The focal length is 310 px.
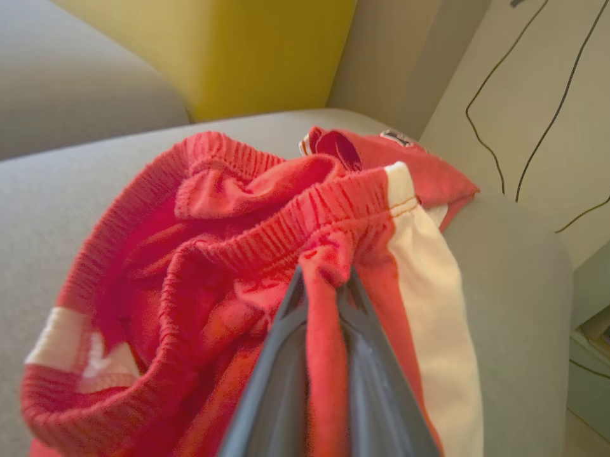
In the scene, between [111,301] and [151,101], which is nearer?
[111,301]

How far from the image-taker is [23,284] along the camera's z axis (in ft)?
0.591

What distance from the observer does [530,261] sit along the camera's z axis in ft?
1.264

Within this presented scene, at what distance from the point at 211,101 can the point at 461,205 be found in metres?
0.472

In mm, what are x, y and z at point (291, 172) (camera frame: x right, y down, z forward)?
(-5, -20, 112)

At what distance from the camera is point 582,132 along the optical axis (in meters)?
0.647

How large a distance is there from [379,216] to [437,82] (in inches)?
31.15

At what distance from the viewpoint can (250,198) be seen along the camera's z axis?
0.360 ft

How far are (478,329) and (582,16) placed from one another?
75.4 centimetres

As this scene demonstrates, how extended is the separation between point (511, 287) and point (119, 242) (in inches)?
14.52

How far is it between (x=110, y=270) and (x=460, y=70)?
2.933 ft

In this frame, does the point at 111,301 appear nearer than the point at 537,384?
Yes

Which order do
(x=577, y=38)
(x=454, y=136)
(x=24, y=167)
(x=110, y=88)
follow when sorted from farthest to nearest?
(x=454, y=136) > (x=577, y=38) > (x=110, y=88) > (x=24, y=167)

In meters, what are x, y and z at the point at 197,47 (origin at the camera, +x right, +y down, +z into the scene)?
(-0.182, -0.309, 0.546)

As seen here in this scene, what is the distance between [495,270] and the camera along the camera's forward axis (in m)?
0.341

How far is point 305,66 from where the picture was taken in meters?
0.655

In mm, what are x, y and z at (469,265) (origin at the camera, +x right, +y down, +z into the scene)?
(181, 41, 328)

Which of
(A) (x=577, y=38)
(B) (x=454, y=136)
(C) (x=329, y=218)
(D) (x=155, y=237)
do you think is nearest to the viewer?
(C) (x=329, y=218)

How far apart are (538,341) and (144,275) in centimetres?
33.9

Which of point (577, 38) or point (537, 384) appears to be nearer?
point (537, 384)

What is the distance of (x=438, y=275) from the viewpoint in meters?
0.102

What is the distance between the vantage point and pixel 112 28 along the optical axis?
2.308 ft

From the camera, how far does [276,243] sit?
0.104 metres
